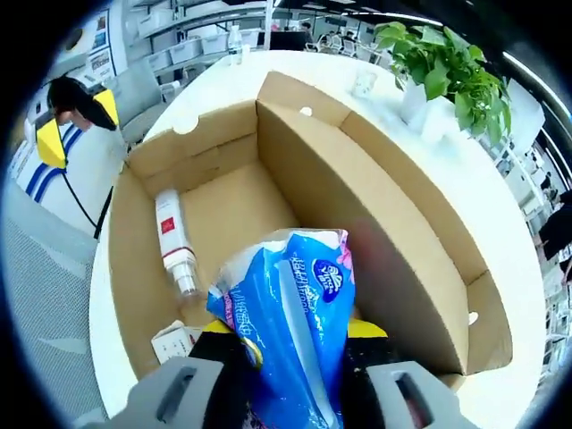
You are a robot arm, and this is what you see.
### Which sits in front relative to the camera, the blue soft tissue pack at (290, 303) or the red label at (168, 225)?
The blue soft tissue pack, it seems.

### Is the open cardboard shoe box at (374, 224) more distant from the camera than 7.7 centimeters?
yes

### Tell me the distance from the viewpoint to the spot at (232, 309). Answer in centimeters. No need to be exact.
8 centimeters or so.

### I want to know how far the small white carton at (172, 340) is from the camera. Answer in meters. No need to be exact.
Around 0.08 meters.

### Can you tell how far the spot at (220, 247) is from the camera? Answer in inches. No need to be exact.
That's 7 inches.

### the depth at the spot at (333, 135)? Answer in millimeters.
Depth: 192 millimeters.

